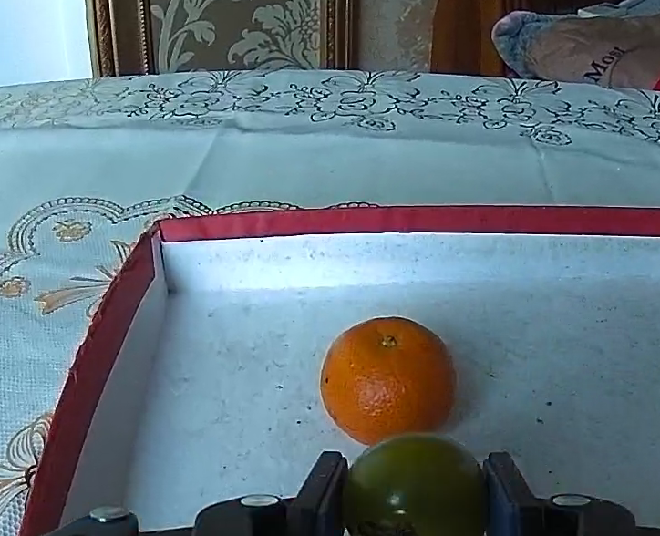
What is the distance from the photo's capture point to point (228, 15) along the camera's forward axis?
0.896m

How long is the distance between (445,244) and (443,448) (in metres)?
0.159

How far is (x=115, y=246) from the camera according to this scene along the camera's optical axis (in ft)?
1.094

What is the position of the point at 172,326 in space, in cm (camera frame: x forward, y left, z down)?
(27.1, 6.4, 2.3)

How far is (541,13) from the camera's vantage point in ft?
3.772

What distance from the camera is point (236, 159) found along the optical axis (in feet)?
1.355

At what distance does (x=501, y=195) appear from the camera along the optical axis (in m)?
0.374

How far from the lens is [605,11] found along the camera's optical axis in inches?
48.88

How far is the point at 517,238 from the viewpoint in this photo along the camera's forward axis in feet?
0.941

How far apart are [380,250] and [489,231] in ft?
0.154

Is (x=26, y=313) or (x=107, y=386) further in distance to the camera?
(x=26, y=313)

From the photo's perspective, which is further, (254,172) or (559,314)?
(254,172)

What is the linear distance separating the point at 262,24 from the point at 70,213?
25.74 inches

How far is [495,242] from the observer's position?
28.8cm

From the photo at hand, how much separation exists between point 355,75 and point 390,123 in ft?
0.391

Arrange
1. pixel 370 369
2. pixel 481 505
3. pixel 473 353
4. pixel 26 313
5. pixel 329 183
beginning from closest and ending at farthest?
pixel 481 505
pixel 370 369
pixel 473 353
pixel 26 313
pixel 329 183

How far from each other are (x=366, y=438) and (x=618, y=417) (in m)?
0.092

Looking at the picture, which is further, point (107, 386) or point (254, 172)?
point (254, 172)

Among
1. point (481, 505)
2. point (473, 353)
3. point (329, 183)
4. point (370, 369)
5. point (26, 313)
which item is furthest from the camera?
point (329, 183)

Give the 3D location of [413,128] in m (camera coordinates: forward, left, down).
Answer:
(0.457, -0.055, -0.095)

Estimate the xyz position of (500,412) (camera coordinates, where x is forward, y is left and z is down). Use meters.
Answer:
(0.228, -0.059, 0.050)

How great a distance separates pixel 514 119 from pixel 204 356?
31.8 centimetres

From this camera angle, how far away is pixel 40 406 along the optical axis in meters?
0.234
